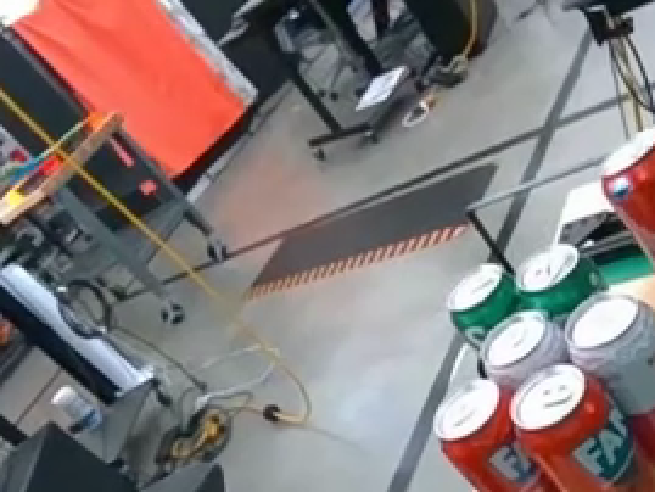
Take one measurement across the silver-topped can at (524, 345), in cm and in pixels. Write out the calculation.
Real size ~ 6.1 cm
Opposite edges: (483, 367), (559, 328)
Apparent size = sqrt((559 - 483)**2 + (367 - 328)**2) = 85 px
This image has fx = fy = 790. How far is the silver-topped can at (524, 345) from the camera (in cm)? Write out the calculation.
Distance = focal length * real size / apparent size = 790 * 6.1 / 85 = 56.7 cm
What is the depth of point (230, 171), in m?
5.778
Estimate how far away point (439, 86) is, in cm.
440.1
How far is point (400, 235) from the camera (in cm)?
336.0
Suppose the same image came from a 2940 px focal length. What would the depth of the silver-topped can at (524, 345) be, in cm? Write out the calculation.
Distance = focal length * real size / apparent size = 2940 * 6.1 / 85 = 211.0 cm
